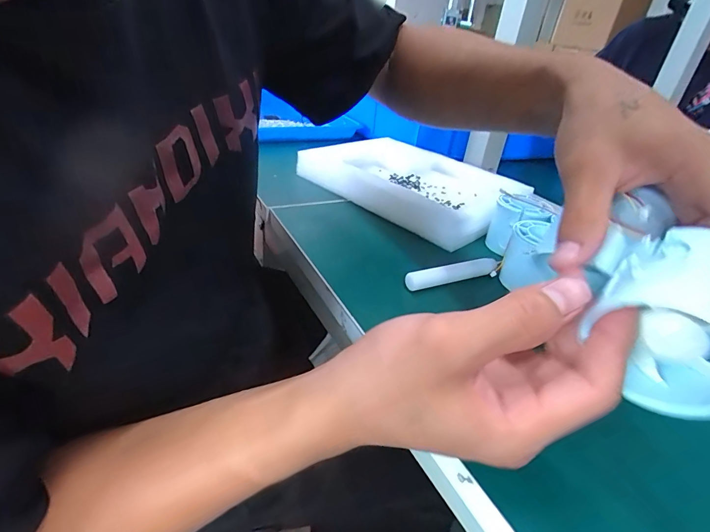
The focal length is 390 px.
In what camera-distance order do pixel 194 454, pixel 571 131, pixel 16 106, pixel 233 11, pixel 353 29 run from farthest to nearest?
pixel 353 29
pixel 233 11
pixel 571 131
pixel 194 454
pixel 16 106

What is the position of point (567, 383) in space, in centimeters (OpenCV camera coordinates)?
(8.3, 4.6, 15.3)

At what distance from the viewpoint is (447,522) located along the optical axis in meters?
0.533

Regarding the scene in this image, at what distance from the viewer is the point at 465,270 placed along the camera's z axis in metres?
0.347

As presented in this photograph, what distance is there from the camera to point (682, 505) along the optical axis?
7.75 inches

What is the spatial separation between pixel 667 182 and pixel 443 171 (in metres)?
0.368

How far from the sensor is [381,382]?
162 mm

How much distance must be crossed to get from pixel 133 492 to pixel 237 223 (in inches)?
7.74

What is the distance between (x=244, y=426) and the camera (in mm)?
189

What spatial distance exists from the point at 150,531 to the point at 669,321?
0.241m

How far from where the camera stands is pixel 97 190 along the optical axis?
0.174m

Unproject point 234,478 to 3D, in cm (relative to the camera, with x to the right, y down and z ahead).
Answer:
(-5.5, 9.7, 17.9)

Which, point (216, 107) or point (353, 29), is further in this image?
point (353, 29)

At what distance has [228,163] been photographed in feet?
0.926

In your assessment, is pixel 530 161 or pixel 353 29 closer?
pixel 353 29

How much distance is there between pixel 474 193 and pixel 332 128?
1.156 ft

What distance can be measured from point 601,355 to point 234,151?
9.87 inches

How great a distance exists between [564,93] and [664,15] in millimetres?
1254

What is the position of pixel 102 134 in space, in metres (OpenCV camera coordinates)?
(-0.110, -0.057, 0.170)

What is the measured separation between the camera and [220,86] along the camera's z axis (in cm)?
24.7

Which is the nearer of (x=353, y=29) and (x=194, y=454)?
(x=194, y=454)

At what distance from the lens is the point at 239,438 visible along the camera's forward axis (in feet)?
0.612

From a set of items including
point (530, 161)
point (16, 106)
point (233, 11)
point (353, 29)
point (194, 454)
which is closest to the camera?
point (16, 106)
